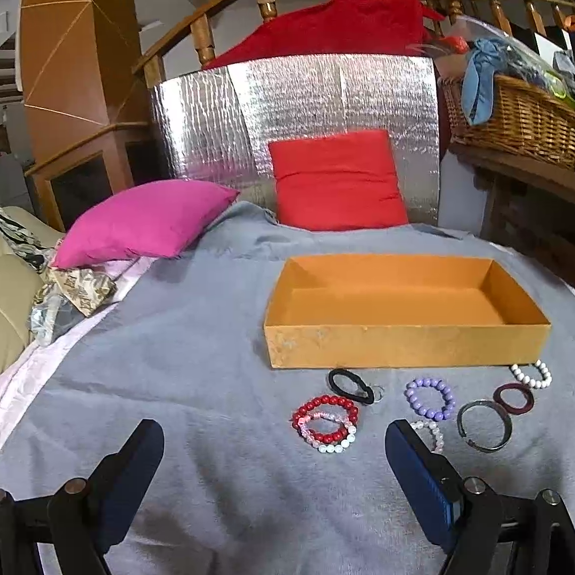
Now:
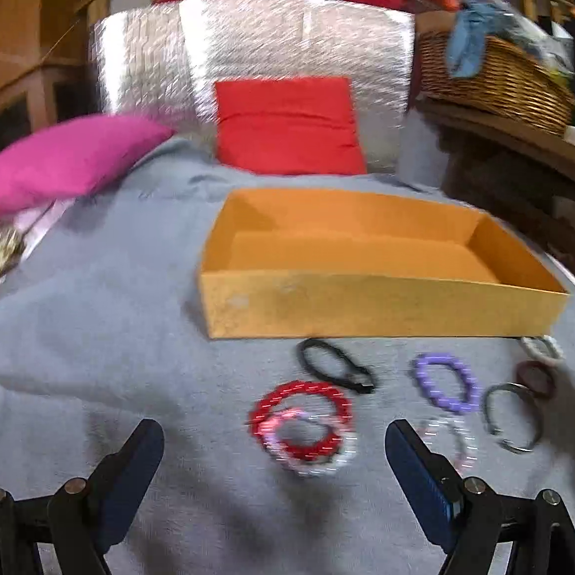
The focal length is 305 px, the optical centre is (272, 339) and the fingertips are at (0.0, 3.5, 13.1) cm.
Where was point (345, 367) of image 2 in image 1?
[359, 387]
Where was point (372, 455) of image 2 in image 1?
[369, 442]
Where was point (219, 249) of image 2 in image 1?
[278, 306]
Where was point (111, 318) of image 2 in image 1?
[199, 350]
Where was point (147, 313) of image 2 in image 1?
[226, 348]
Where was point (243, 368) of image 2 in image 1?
[291, 387]
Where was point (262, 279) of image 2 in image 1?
[308, 330]
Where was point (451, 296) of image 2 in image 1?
[448, 337]
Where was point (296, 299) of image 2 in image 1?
[331, 343]
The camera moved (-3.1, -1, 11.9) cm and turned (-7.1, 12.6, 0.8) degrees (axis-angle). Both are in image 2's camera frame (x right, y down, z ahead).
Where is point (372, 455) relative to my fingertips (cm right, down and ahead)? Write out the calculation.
In image 1: (369, 442)
Lens distortion: noticeable, but triangulation still works here
Corrected for the turn = (369, 442) rotated by (7.1, -12.6, -0.8) degrees = (298, 397)
Parallax in x = 298 - 372 = -74 px
Pixels from centre = 298 - 272 = 26 px
Depth = (focal length * move right - pixels from centre * move ahead) / parallax = (305 * (-3.1) - 26 * 11.9) / (-74) = (-945.5 - 309.4) / (-74) = -1254.9 / (-74) = 17.0 cm
Right of the camera: about 6.2 cm
Down from the camera: about 7.1 cm
Offset = (right, down, depth) - fingertips = (6.2, 7.1, 17.0) - (0.0, 3.5, 13.1) = (6.2, 3.6, 3.9) cm
Between the fingers? no
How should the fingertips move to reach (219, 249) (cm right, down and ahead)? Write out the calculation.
In image 1: (278, 306)
Lens distortion: too large to triangulate
Depth by eye: about 28.2 cm
Right of the camera: about -5.1 cm
Down from the camera: about -8.8 cm
Offset = (right, down, depth) - fingertips = (-5.1, -8.8, 28.2) - (0.0, 3.5, 13.1) = (-5.1, -12.3, 15.1) cm
Between the fingers? no
